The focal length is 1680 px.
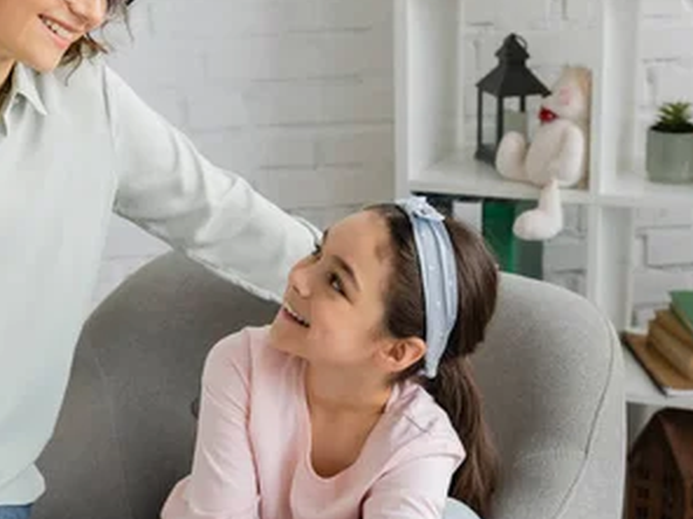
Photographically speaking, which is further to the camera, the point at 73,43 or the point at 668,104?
the point at 668,104

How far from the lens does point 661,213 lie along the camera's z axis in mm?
2936

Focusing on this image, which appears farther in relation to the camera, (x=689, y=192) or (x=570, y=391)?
(x=689, y=192)

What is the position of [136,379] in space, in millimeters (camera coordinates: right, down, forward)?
(-247, 142, 1980)

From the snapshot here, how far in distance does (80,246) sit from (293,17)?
1084 millimetres

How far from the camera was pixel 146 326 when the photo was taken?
2.00 metres

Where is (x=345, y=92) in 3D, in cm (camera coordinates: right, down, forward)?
(0, -28, 283)

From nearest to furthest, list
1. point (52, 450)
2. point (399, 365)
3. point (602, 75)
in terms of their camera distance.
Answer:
point (399, 365), point (52, 450), point (602, 75)

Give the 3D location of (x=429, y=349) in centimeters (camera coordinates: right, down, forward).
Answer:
(8, 9, 160)

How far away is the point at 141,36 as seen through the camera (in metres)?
2.77

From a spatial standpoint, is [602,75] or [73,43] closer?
[73,43]

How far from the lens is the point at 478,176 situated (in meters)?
2.58

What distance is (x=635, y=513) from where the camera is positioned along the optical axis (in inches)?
104

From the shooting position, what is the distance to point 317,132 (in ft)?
9.32

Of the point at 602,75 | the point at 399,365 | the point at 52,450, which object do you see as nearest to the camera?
the point at 399,365

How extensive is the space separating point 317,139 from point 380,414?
124 cm

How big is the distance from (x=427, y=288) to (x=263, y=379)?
198 mm

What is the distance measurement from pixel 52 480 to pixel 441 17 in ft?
3.50

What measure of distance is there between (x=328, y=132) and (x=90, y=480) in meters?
1.07

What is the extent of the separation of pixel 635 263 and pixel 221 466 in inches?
59.2

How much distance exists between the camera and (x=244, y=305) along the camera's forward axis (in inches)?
78.1

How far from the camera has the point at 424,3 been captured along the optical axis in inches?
99.7

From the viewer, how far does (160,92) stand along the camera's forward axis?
9.16 feet
